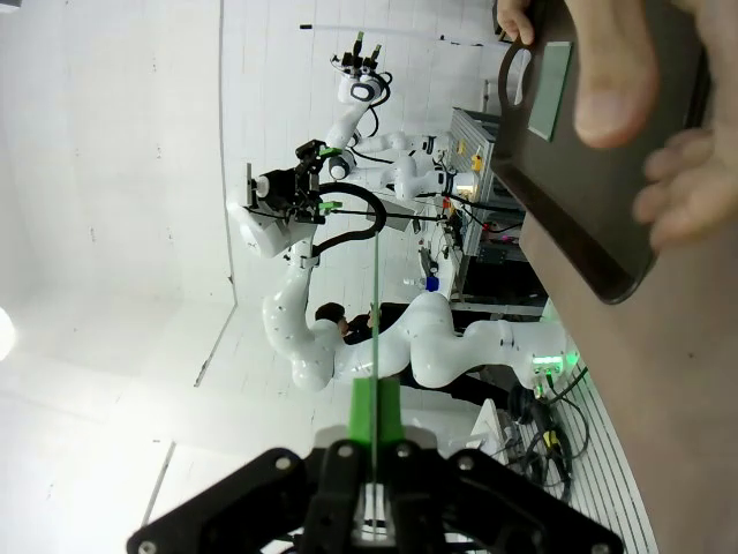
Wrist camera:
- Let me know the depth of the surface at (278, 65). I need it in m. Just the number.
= 2.686
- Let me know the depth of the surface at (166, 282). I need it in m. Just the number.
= 3.825
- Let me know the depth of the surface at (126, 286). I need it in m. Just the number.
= 3.864
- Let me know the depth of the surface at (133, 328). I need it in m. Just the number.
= 3.534
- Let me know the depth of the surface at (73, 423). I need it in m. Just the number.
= 2.536
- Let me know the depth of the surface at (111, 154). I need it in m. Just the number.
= 3.037
